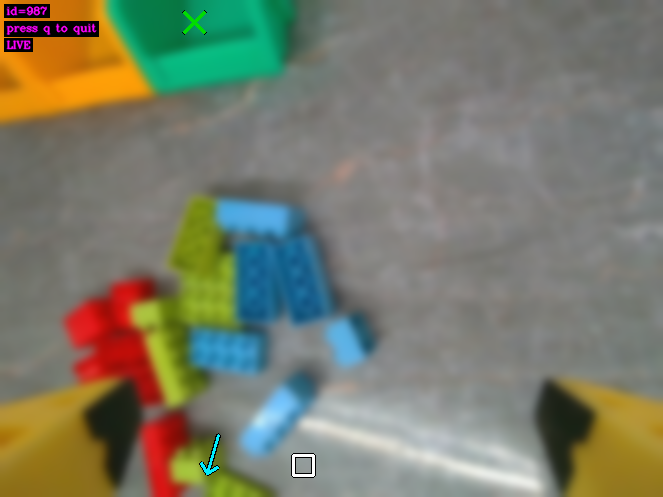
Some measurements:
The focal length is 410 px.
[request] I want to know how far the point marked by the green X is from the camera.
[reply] 36.4 cm
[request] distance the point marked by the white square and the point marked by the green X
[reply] 39.6 cm
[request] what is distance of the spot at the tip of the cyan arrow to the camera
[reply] 32.9 cm
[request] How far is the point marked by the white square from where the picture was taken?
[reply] 32.7 cm
